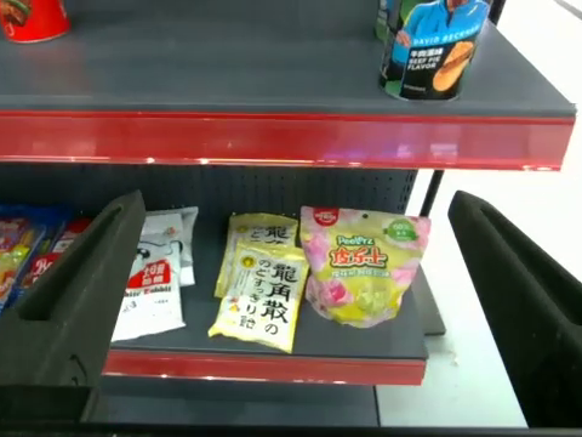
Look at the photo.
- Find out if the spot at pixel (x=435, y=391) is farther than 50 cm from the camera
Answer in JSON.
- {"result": true}
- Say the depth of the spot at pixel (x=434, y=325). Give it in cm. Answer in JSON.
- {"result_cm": 127.2}
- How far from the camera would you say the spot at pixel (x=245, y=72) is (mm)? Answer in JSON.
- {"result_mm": 351}
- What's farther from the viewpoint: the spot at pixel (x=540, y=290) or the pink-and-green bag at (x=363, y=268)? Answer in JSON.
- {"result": "pink-and-green bag at (x=363, y=268)"}
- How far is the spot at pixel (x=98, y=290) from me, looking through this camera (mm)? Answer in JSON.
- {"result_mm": 90}
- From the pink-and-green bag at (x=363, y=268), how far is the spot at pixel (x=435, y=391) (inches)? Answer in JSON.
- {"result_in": 30.0}
